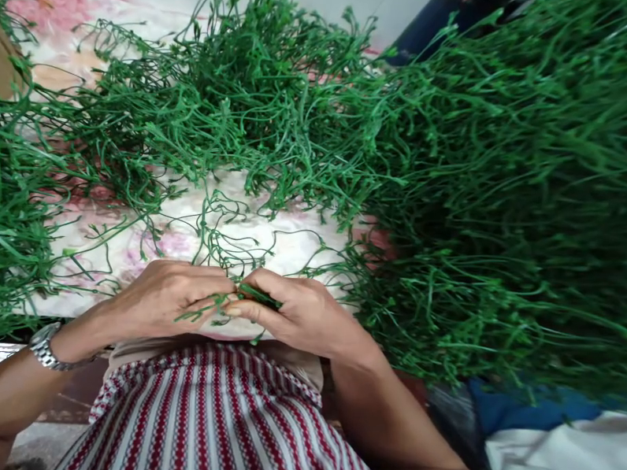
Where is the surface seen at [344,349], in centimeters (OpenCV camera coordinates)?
(2.1, 11.2, 20.3)

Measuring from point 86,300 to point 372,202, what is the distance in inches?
14.34

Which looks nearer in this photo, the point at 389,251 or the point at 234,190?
the point at 234,190

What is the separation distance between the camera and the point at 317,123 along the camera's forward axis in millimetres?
301

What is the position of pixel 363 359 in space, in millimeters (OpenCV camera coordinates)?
(36, 125, 214)

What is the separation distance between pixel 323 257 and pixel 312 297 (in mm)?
126

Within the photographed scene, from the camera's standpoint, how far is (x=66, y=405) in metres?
0.292

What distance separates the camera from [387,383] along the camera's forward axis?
0.231 metres

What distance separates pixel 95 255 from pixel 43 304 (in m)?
0.077

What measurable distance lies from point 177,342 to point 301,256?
0.275 metres

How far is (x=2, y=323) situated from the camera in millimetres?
107

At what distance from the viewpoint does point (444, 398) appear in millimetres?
810

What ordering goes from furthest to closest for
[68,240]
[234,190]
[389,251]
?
[389,251] > [234,190] > [68,240]

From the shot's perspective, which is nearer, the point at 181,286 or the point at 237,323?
the point at 181,286

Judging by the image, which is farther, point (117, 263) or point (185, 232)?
point (185, 232)

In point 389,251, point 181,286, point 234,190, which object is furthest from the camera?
point 389,251

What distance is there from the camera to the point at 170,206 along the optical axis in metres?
0.254

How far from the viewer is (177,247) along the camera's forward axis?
240 millimetres

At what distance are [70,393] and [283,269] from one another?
0.515m

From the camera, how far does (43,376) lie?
0.119m

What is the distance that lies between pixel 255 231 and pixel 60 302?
0.228 meters

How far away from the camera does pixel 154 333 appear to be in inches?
5.76

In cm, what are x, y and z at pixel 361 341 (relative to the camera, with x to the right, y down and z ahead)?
(3.4, 10.7, 21.5)
